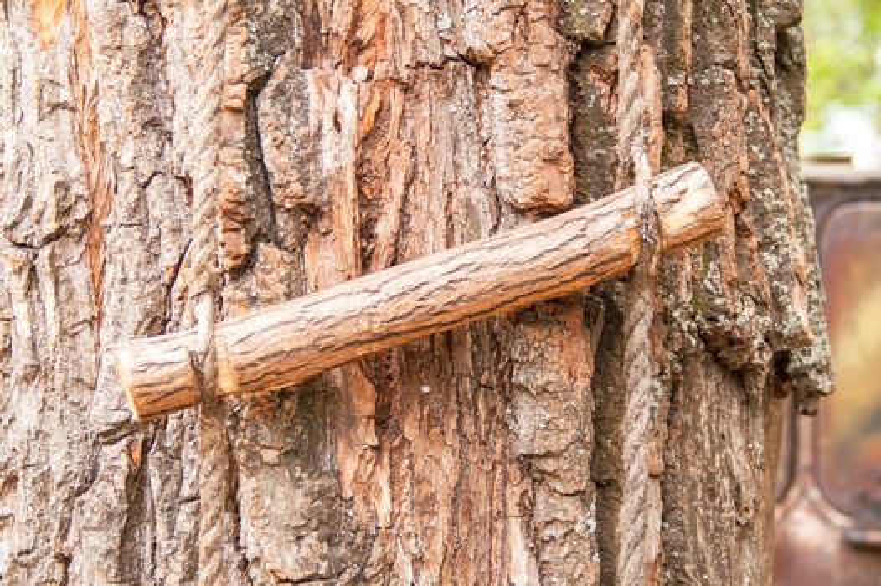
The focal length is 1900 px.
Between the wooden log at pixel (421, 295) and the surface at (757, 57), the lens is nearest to the wooden log at pixel (421, 295).
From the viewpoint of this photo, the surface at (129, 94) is 1.33 m away.
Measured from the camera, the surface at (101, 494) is 1.34 m away.
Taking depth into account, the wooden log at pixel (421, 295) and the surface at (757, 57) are 0.43 m apart.
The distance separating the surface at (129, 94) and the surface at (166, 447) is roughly 0.25 m.
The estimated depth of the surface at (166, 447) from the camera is 1.33 m.
